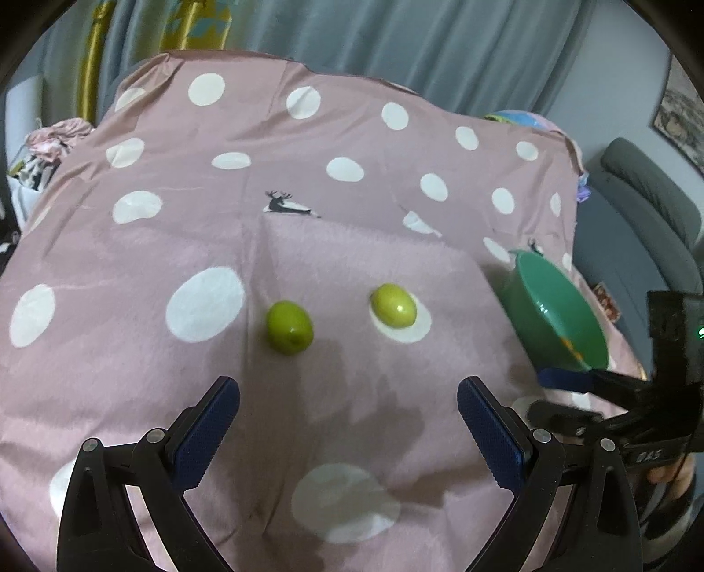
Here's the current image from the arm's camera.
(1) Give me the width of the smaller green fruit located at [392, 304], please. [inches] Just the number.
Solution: 1.4
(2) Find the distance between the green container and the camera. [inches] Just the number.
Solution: 8.9
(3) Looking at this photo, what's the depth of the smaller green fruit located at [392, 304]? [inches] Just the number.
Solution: 9.6
